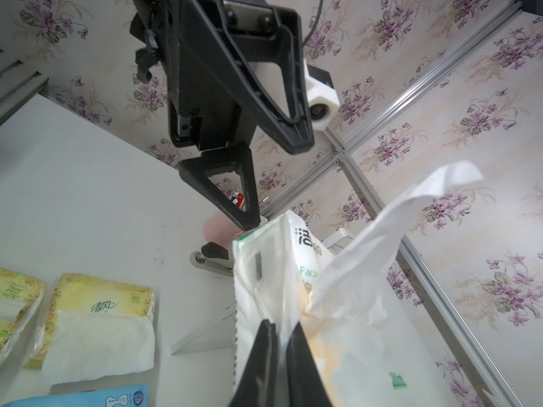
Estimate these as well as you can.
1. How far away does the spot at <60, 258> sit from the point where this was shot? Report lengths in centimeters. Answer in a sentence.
In camera coordinates, the spot at <60, 258> has a depth of 36cm.
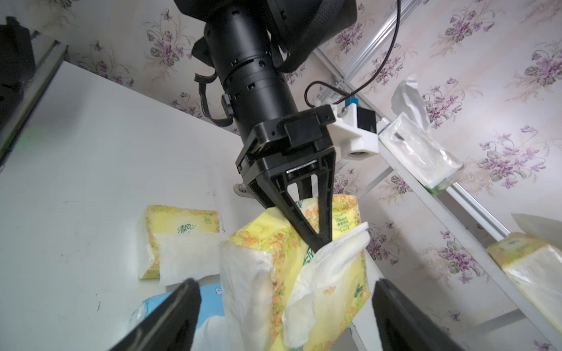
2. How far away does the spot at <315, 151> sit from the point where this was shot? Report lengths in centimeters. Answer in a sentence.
In camera coordinates, the spot at <315, 151> has a depth of 16cm.
